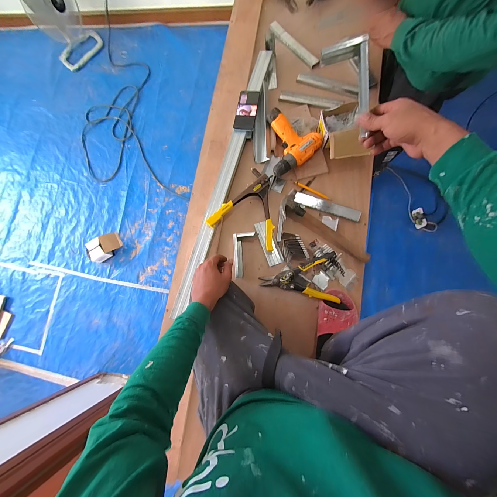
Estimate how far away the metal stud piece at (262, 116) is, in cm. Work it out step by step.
Opposite edges: (263, 81), (264, 162)
Physical size across the view ≈ 29.1 cm
Apparent size = sqrt((264 - 263)^2 + (162 - 81)^2) = 81 px
Focal length ≈ 220 px
Distance from the camera = focal length * physical size / apparent size = 220 * 29.1 / 81 = 79.0 cm
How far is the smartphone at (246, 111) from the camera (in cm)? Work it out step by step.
Opposite edges: (250, 91), (242, 130)
Physical size across the view ≈ 14.2 cm
Apparent size = sqrt((250 - 242)^2 + (130 - 91)^2) = 40 px
Distance from the camera = focal length * physical size / apparent size = 220 * 14.2 / 40 = 78.1 cm
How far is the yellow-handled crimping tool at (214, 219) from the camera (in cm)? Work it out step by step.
Opposite edges: (267, 175), (267, 250)
Physical size across the view ≈ 24.6 cm
Apparent size = 250 - 175 = 75 px
Distance from the camera = focal length * physical size / apparent size = 220 * 24.6 / 75 = 72.2 cm
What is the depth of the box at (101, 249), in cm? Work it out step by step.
Opposite edges: (87, 255), (120, 239)
Physical size across the view ≈ 25.5 cm
Apparent size = sqrt((120 - 87)^2 + (255 - 239)^2) = 37 px
Distance from the camera = focal length * physical size / apparent size = 220 * 25.5 / 37 = 151.6 cm
